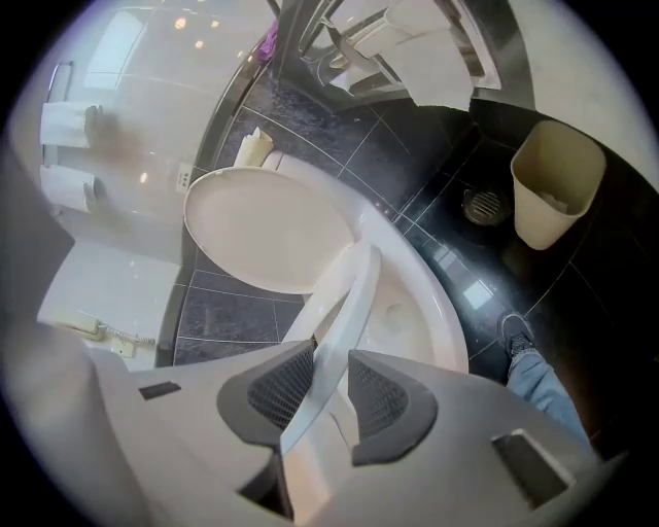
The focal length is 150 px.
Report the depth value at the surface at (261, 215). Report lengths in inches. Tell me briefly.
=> The surface at (261, 215) sits 14.1 inches from the camera.
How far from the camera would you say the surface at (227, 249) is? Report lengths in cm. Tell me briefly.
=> From where the picture was taken, the surface at (227, 249) is about 40.0 centimetres away.
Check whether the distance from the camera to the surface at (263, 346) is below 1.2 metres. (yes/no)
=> yes
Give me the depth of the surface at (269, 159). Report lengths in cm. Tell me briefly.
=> The surface at (269, 159) has a depth from the camera of 35.4 centimetres.
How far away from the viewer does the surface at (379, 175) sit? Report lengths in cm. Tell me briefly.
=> In this image, the depth of the surface at (379, 175) is roughly 59.3 centimetres.
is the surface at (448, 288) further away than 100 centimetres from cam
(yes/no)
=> no
